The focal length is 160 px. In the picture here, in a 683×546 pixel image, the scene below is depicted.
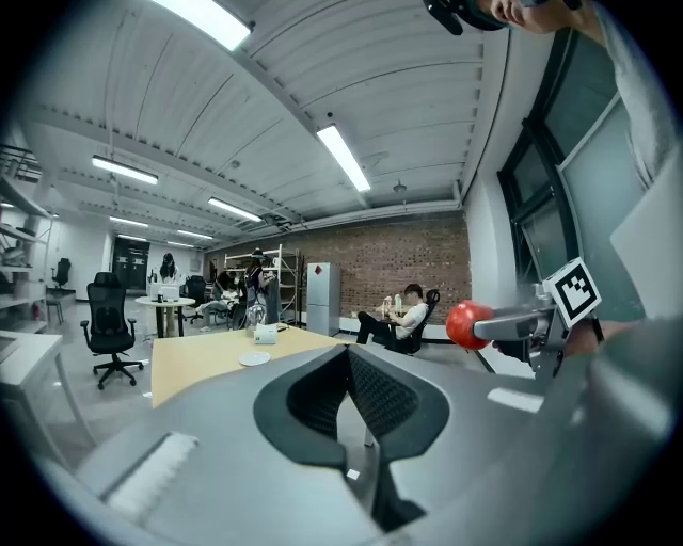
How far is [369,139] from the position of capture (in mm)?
1614

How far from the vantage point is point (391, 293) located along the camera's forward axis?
121.09 inches

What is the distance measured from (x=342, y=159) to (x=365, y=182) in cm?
53.8

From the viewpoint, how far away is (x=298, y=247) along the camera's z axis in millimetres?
4114

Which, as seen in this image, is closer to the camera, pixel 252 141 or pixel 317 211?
pixel 252 141

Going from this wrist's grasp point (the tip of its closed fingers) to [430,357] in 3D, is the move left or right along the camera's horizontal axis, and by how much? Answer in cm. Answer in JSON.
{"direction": "right", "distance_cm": 128.5}

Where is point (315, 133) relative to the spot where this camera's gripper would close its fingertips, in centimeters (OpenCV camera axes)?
(-31.6, -150.7, 129.5)

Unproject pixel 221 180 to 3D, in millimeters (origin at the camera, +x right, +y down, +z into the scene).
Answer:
(-2063, -1499, 2117)

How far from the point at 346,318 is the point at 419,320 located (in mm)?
2005

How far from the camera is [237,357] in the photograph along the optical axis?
64.4cm

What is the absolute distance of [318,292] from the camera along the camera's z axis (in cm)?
307.6

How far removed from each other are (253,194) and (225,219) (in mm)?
1809

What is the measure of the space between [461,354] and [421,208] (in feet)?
8.253

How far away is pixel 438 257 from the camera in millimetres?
2759

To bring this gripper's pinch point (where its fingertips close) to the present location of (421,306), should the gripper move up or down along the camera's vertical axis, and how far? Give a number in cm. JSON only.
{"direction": "down", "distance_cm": 36.0}

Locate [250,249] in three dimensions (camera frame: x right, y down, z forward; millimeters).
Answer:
(-3189, -703, 4998)

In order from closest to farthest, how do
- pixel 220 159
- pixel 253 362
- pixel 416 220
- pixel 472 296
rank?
pixel 253 362 → pixel 220 159 → pixel 472 296 → pixel 416 220

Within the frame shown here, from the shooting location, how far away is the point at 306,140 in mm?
1485

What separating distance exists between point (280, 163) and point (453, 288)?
3.552 metres

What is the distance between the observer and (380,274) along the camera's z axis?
3.195 meters

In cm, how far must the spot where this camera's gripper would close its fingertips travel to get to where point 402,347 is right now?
188.9

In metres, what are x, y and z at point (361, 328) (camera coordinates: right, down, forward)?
(0.238, 0.833, 2.167)

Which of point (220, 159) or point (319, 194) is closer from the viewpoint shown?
point (220, 159)

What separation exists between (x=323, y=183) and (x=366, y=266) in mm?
1799

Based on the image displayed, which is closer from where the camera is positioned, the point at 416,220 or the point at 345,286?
the point at 416,220

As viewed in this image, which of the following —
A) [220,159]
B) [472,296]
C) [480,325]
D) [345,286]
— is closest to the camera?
[480,325]

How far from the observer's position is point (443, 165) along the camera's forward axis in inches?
75.83
